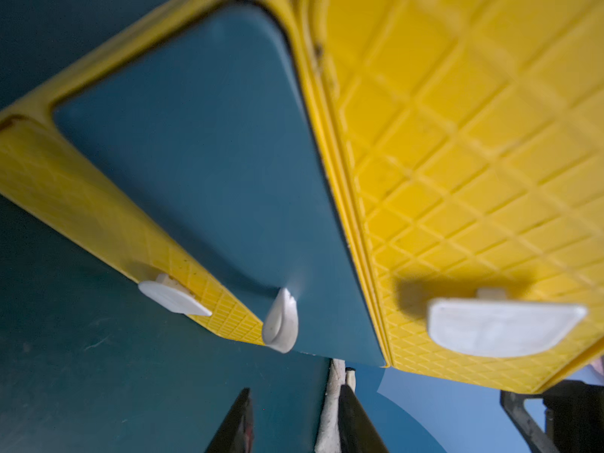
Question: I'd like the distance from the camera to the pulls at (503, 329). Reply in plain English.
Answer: From where the picture was taken, the pulls at (503, 329) is about 3.0 inches away.

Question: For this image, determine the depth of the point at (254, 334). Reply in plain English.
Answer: From the lens, the point at (254, 334) is about 7.0 inches away.

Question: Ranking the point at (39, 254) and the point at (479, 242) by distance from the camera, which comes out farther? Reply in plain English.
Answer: Depth comparison of the point at (39, 254) and the point at (479, 242): the farther is the point at (39, 254).

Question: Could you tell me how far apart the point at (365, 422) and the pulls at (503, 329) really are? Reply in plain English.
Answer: The direct distance between the point at (365, 422) and the pulls at (503, 329) works out to 1.9 inches.

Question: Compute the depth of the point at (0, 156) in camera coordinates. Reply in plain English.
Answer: The distance between the lens and the point at (0, 156) is 3.2 inches.

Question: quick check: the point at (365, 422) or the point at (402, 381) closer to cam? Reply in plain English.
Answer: Of the two, the point at (365, 422) and the point at (402, 381), the one nearest the camera is the point at (365, 422).

